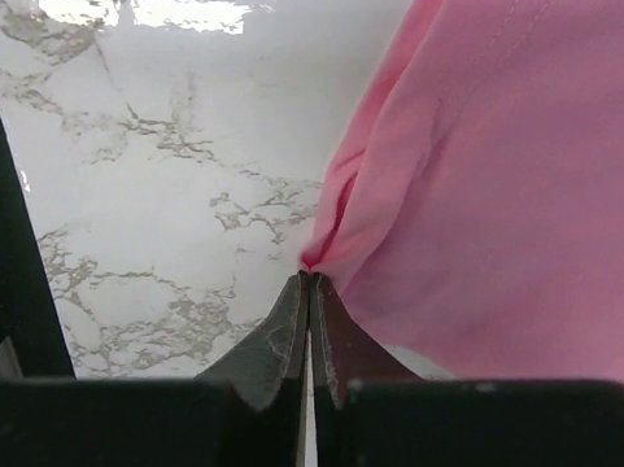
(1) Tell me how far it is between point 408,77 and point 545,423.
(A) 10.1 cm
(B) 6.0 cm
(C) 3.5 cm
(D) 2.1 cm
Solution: A
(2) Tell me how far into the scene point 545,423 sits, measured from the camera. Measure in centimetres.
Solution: 3.2 cm.
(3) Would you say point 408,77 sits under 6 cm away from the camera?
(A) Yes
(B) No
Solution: B
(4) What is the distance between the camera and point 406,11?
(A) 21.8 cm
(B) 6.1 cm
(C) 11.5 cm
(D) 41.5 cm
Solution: C
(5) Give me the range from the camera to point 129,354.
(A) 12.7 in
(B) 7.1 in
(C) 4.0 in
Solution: B
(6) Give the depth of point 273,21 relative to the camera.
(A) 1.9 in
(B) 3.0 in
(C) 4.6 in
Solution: C
